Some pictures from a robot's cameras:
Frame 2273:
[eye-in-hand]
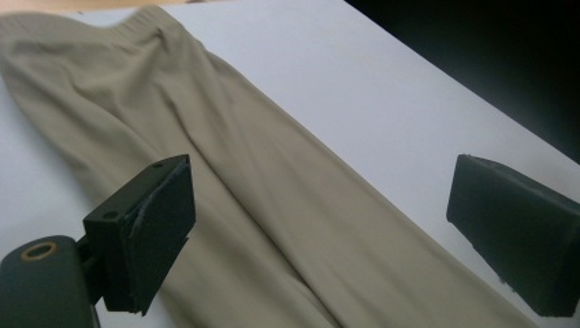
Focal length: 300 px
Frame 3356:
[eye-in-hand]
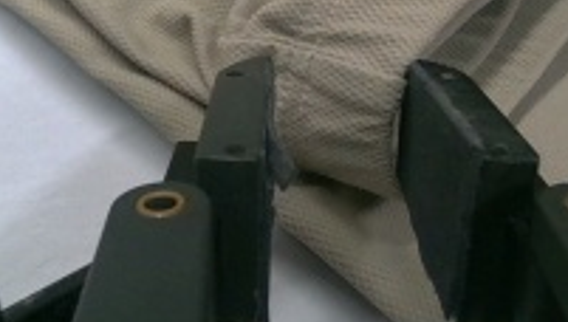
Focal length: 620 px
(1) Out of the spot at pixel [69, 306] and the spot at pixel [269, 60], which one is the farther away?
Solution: the spot at pixel [269, 60]
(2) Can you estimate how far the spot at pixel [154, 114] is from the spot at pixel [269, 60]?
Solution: roughly 3.2 cm
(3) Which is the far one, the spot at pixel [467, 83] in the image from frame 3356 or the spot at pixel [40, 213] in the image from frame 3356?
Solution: the spot at pixel [40, 213] in the image from frame 3356
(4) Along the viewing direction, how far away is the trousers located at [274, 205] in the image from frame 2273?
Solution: roughly 20.5 cm
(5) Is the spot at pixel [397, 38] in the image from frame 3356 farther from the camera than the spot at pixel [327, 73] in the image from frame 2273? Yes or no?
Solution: no
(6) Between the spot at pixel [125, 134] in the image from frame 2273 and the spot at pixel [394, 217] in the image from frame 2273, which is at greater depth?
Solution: the spot at pixel [394, 217] in the image from frame 2273
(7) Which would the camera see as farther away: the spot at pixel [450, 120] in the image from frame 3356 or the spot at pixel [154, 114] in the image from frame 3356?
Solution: the spot at pixel [154, 114] in the image from frame 3356
